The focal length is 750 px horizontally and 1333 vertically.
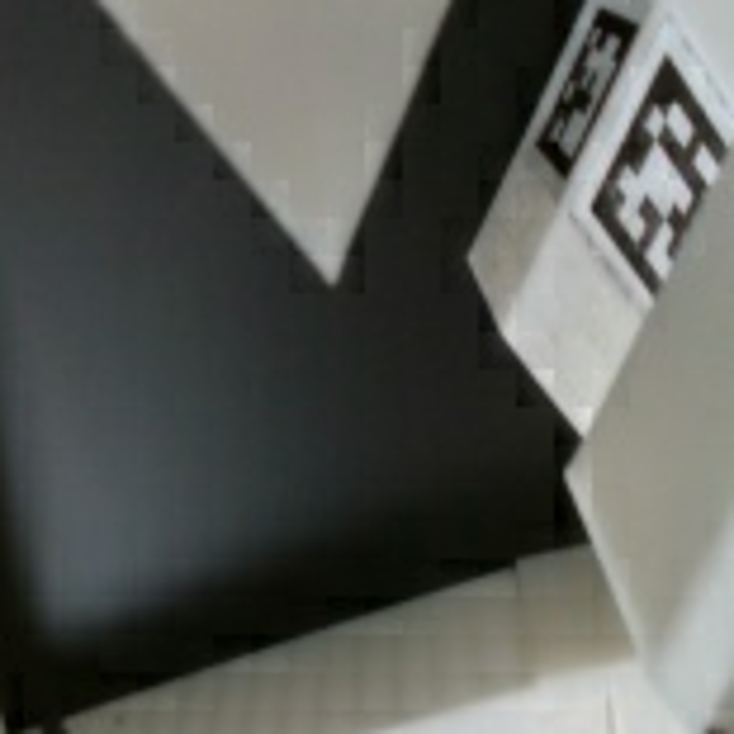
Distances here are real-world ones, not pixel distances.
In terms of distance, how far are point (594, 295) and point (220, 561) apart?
0.11 metres

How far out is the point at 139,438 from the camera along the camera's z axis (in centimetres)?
19.2

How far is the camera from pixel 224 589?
0.20 meters

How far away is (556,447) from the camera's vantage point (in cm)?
19.2

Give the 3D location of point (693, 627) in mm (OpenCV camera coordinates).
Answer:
(42, 19, 97)

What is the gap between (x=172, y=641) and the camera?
0.675 ft

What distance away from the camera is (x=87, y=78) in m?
0.17

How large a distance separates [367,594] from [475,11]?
89 millimetres

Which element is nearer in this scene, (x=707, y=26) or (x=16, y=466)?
(x=707, y=26)

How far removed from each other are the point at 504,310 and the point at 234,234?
0.224ft

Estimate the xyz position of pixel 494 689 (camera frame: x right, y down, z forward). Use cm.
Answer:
(3.0, 4.2, 17.5)

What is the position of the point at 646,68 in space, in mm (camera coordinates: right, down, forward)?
(49, -29, 134)

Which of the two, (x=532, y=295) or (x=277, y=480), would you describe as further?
(x=277, y=480)

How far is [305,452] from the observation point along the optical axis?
19.3cm

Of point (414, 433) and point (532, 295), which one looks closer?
point (532, 295)

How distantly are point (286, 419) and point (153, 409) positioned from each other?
0.113 feet

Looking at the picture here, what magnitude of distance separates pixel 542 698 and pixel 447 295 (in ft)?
0.19

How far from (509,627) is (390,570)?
3.3 centimetres

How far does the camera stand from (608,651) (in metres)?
0.17

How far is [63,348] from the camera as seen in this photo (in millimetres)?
187

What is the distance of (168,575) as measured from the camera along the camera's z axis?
0.20 metres
